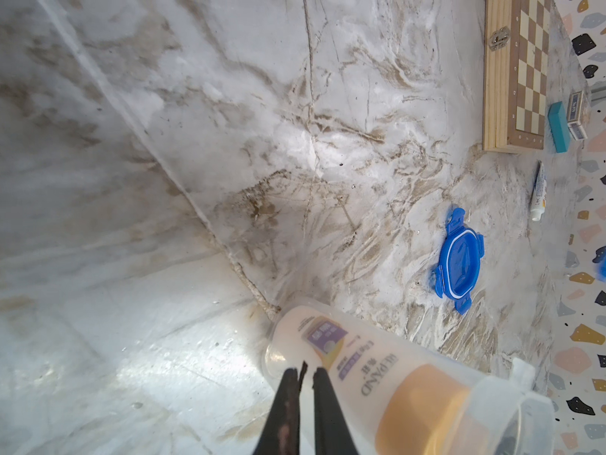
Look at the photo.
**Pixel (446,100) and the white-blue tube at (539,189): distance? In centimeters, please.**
29.7 cm

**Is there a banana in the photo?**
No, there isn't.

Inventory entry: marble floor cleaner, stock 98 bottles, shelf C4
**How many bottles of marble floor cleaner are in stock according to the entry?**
There are 98 bottles of marble floor cleaner in stock.

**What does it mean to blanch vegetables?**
Boil them briefly, then cool them in ice water.

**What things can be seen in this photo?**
A translucent plastic container with an orange patch, a blue lid with clips, a folded chessboard, a small tube, a teal item and a small box are on a marbled surface.

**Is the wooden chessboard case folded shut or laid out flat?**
Folded shut.

